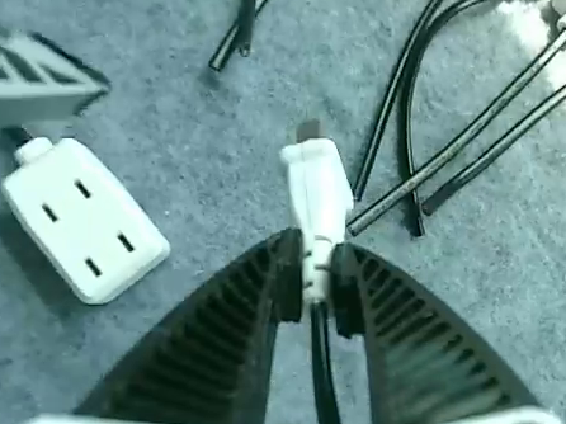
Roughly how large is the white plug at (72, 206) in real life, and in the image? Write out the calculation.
Physical size: about 5.8 cm
Edge pixels: (24, 146), (133, 282)
Size in the image = sqrt((133 - 24)^2 + (282 - 146)^2) = 174 px
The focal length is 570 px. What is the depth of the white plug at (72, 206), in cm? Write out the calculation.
Depth = focal length * physical size / size in the image = 570 * 5.8 / 174 = 19.0 cm
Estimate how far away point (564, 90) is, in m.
0.242
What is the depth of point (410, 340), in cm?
9.6
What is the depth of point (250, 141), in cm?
21.3
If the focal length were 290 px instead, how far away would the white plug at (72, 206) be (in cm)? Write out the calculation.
Depth = focal length * physical size / size in the image = 290 * 5.8 / 174 = 9.7 cm
